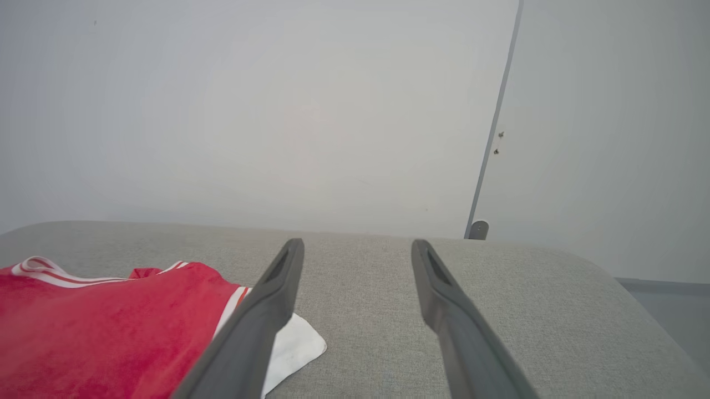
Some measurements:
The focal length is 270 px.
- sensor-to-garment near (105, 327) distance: 21.9cm
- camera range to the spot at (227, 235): 44.9cm
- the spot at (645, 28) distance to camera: 46.0cm
